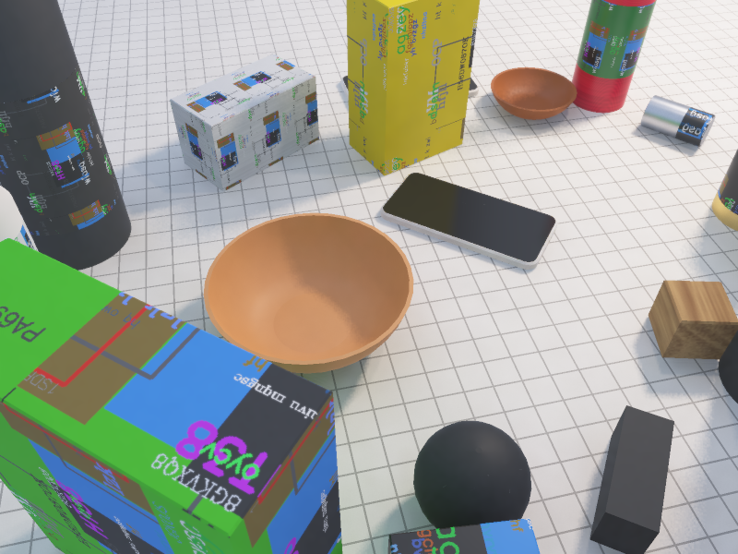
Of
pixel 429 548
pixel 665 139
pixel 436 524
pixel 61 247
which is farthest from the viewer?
pixel 665 139

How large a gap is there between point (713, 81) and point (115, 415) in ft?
2.522

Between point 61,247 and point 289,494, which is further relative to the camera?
point 61,247

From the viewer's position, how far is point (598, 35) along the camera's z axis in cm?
66.6

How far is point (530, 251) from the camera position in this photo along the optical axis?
0.554m

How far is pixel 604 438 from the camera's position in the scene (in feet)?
1.451

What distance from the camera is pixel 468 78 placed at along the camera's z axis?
2.036 ft

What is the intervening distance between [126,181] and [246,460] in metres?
0.484

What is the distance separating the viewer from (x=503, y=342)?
49.8 centimetres

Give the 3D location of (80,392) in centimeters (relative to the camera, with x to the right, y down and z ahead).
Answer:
(-9.8, 3.9, 22.9)

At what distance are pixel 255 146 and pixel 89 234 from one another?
16.9 centimetres

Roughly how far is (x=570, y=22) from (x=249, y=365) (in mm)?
785

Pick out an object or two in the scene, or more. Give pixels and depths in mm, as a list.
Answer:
- ball [471, 476]: 354 mm
- bowl [309, 291]: 528 mm
- block [634, 482]: 381 mm

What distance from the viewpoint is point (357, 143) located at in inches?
25.87

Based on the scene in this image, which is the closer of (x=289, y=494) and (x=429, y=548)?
(x=289, y=494)

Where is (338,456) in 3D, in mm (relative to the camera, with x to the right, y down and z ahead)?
(-20, 115, 432)

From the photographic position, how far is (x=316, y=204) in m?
0.609

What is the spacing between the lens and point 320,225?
20.75 inches
